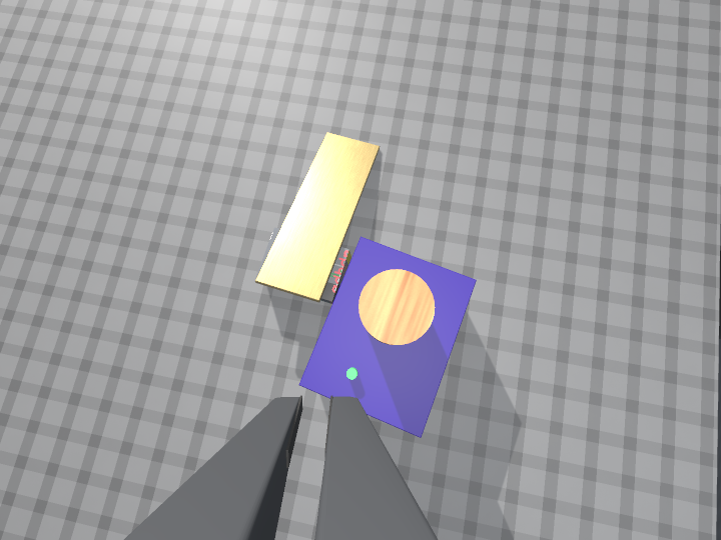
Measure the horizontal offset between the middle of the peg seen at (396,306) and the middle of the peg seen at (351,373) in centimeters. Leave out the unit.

5

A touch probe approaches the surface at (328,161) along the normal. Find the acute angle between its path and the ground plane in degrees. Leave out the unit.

75

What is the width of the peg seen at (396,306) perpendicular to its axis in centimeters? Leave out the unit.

4

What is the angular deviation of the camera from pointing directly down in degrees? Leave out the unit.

12

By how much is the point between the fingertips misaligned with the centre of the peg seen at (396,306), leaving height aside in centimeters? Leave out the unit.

5

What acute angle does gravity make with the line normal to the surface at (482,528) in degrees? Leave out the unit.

0

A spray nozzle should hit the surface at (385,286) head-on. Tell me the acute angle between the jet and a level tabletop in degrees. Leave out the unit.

90

